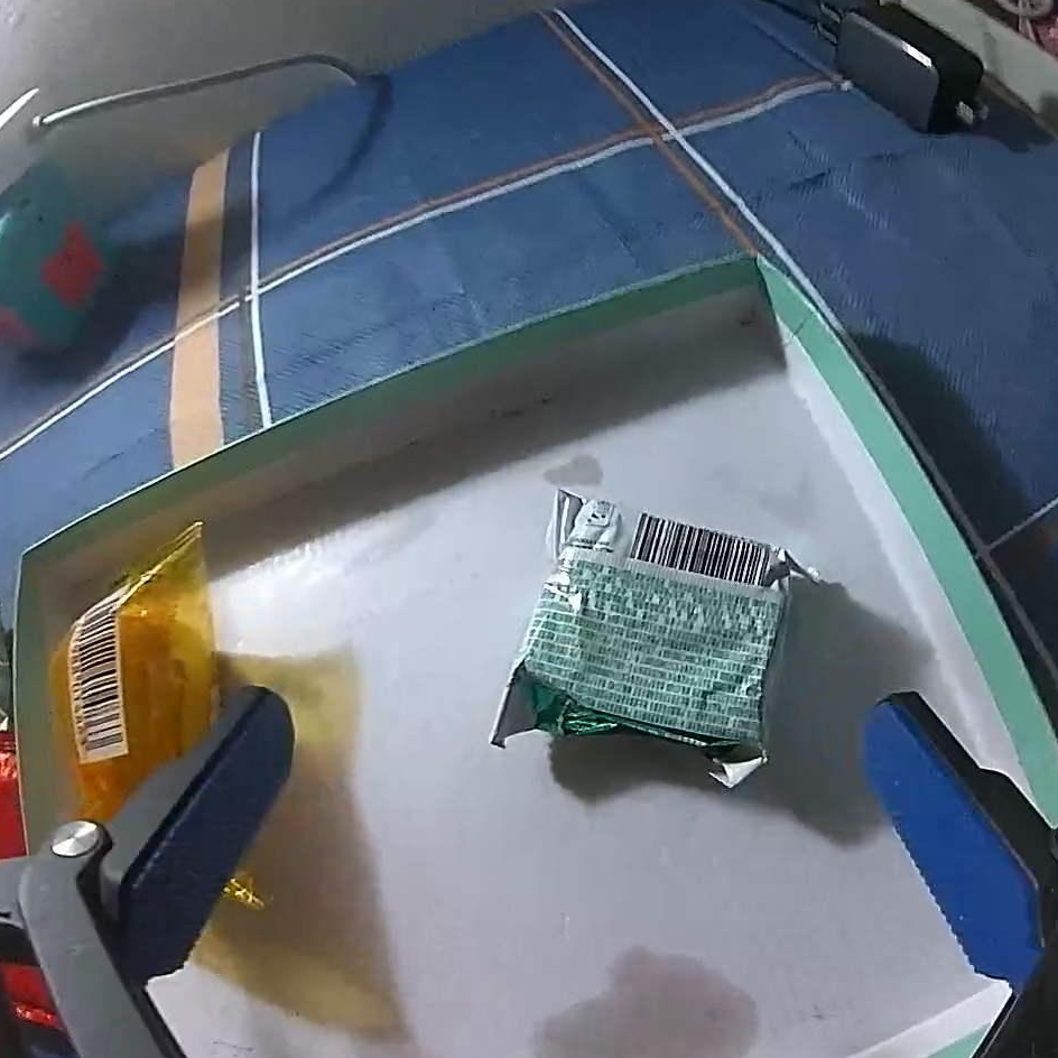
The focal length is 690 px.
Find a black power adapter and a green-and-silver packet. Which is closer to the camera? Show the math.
Black power adapter: pixel (909, 55), depth ≈ 24.2 cm
Green-and-silver packet: pixel (651, 643), depth ≈ 15.6 cm
Depths: 15.6 < 24.2
Closer to the camera: green-and-silver packet
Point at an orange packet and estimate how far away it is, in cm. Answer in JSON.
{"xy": [141, 655], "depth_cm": 15.6}
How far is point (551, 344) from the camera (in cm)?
21.1
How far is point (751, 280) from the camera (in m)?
0.21
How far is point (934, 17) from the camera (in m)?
0.34
